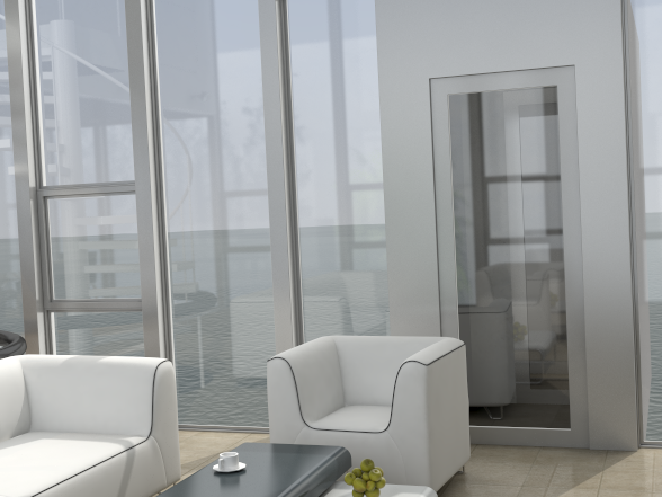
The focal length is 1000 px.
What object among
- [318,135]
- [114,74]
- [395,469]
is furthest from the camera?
[114,74]

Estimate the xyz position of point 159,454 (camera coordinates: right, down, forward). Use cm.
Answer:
(-82, 98, 474)

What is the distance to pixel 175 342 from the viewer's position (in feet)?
21.2

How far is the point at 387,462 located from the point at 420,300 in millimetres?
1414

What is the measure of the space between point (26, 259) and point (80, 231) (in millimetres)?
415

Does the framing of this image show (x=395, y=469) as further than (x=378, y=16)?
No

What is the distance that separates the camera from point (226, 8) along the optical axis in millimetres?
6195

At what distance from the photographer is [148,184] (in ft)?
20.7

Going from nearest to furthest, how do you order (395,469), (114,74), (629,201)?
(395,469) → (629,201) → (114,74)

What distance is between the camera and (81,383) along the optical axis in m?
4.86

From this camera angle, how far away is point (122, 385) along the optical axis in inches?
189

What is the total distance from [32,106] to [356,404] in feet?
10.3

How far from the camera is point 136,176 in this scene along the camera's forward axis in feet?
20.8

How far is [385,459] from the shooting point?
459 centimetres

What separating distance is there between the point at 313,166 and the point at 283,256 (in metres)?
0.58

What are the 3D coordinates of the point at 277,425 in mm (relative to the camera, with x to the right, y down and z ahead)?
(-258, 851, 4805)

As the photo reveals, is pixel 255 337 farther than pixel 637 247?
Yes

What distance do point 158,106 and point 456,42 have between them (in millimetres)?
1978

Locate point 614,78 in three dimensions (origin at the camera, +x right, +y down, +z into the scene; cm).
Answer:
(151, -91, 539)

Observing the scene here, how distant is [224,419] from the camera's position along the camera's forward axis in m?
6.37

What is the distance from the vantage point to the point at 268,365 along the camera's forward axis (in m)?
4.83

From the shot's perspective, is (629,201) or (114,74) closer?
(629,201)

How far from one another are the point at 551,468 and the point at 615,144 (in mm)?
1744
